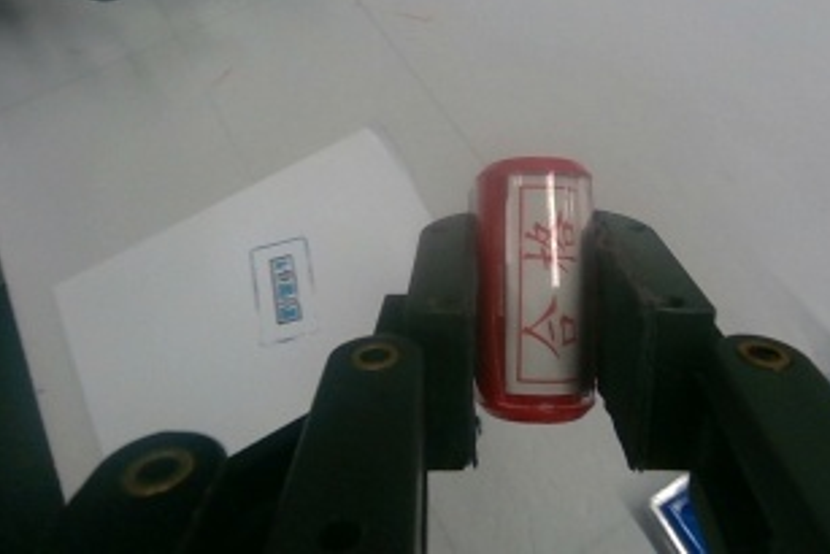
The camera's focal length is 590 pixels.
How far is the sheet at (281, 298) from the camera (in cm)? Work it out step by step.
Real size: about 14.6 cm
Edges: (88, 398), (429, 222)
Apparent size = sqrt((429 - 88)^2 + (398 - 222)^2) = 384 px
Depth = focal length * real size / apparent size = 590 * 14.6 / 384 = 22.4 cm
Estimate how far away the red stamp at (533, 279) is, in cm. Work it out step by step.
Real size: about 4.4 cm
Edges: (533, 158), (533, 422)
Apparent size = 422 - 158 = 264 px
Depth = focal length * real size / apparent size = 590 * 4.4 / 264 = 9.8 cm
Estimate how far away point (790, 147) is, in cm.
26.7
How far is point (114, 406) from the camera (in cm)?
21.7
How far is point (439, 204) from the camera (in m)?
0.256
